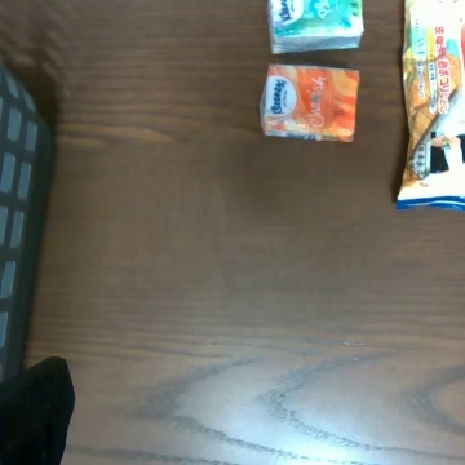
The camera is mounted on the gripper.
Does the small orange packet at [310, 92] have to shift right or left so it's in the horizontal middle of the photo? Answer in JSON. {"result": "left"}
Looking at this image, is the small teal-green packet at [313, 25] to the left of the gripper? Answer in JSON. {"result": false}
